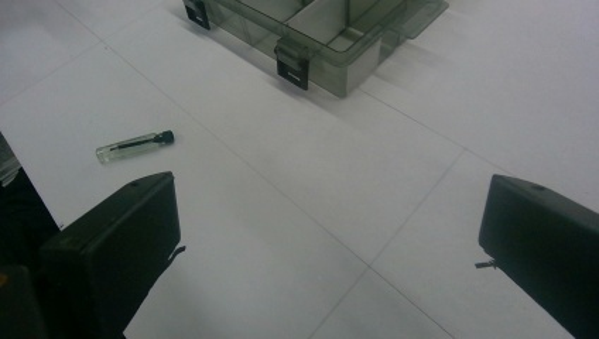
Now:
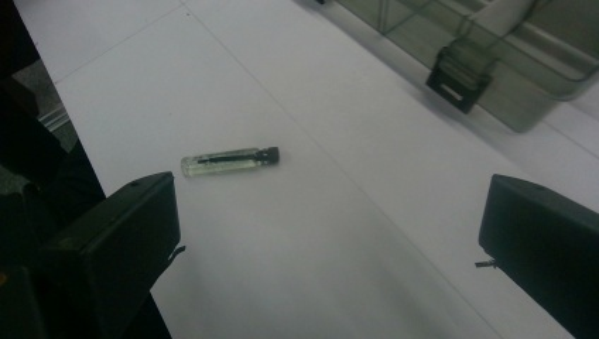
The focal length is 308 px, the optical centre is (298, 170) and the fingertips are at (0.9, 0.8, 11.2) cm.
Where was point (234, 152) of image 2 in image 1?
[137, 138]
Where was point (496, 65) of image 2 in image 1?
[307, 51]
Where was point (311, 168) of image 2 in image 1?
[198, 143]
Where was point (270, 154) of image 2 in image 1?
[165, 136]
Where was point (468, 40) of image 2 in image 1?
[288, 38]
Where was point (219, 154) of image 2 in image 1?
[125, 142]
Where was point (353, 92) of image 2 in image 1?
[230, 87]
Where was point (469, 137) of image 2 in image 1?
[310, 106]
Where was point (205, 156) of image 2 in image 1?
[114, 144]
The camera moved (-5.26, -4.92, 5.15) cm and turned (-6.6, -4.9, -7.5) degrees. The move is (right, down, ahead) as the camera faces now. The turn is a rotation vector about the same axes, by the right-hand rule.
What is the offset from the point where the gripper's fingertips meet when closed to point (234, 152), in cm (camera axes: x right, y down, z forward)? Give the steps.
In image 1: (137, 138)
Lens distortion: small
Without the rotation = (137, 138) rotated by (6.6, 4.9, 7.5) degrees = (174, 85)
Shift in y = 85 - 152 = -67 px
Pixels from centre = 85 - 170 = -85 px
Depth = (focal length * move down - pixels from centre * move ahead) / shift = (308 * (-4.92) - (-85) * 5.15) / (-67) = (-1515.36 - (-437.75)) / (-67) = -1077.61 / (-67) = 16.1 cm
Right of the camera = (x - centre x) * depth / focal length = (234 - 298) * 16.1 / 308 = -3.3 cm
Down from the camera = (y - centre y) * depth / focal length = (152 - 170) * 16.1 / 308 = -0.9 cm
Offset = (right, down, depth) - fingertips = (-3.3, -0.9, 16.1) - (0.9, 0.8, 11.2) = (-4.2, -1.7, 4.9) cm
Between the fingers? no
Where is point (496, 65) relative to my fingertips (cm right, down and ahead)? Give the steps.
In image 1: (307, 51)
Lens distortion: small
Without the rotation = (307, 51) rotated by (6.6, 4.9, 7.5) degrees = (354, 11)
Shift in x = 354 - 496 = -142 px
Pixels from centre = 354 - 298 = 56 px
Depth = (focal length * move right - pixels from centre * move ahead) / shift = (308 * (-5.26) - 56 * 5.15) / (-142) = (-1620.08 - 288.4) / (-142) = -1908.48 / (-142) = 13.4 cm
Right of the camera = (x - centre x) * depth / focal length = (496 - 298) * 13.4 / 308 = 8.6 cm
Down from the camera = (y - centre y) * depth / focal length = (65 - 170) * 13.4 / 308 = -4.6 cm
Offset = (right, down, depth) - fingertips = (8.6, -4.6, 13.4) - (0.9, 0.8, 11.2) = (7.7, -5.4, 2.2) cm
Between the fingers? no
